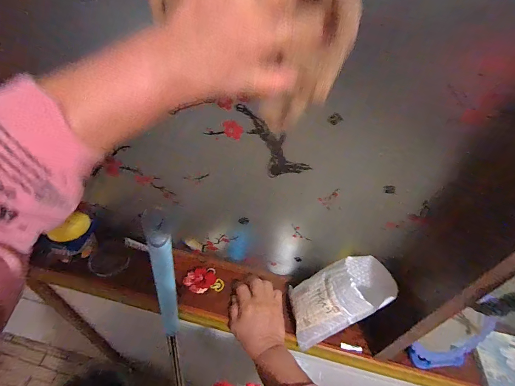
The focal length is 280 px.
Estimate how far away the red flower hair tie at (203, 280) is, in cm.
61.2
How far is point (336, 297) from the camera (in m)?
0.496
